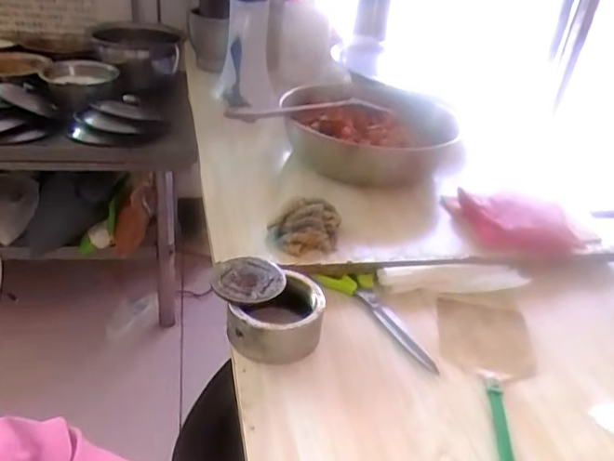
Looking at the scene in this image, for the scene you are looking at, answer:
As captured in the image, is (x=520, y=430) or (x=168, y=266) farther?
(x=168, y=266)

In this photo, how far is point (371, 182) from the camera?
871 millimetres

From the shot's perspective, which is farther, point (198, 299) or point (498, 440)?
point (198, 299)

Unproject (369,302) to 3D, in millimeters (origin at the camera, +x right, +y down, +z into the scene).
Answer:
(77, 89, 687)

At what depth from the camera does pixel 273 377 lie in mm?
573

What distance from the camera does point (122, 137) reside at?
1.226 metres

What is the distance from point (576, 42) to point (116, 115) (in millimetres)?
1716

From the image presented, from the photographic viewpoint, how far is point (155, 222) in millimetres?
1445

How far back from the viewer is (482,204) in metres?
0.813

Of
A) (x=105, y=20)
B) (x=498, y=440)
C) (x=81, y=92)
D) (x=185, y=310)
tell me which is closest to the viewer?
(x=498, y=440)

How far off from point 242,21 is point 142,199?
0.518 meters

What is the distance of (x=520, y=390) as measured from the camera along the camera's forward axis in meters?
0.589

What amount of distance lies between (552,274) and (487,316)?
0.128 metres

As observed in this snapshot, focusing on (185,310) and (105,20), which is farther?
(185,310)

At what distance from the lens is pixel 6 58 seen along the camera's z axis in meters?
1.293

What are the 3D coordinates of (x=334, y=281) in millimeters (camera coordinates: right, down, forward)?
(35, 64, 701)

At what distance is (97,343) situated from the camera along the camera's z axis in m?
1.605

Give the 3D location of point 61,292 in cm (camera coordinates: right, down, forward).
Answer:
(-67.0, 16.9, 152.2)

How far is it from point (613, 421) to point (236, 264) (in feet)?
1.366

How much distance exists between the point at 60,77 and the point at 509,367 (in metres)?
1.212

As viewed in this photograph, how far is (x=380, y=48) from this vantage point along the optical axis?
1870 millimetres

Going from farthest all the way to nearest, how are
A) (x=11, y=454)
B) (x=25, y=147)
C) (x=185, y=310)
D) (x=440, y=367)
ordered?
(x=185, y=310) → (x=25, y=147) → (x=440, y=367) → (x=11, y=454)

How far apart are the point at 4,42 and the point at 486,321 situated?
1.456 m
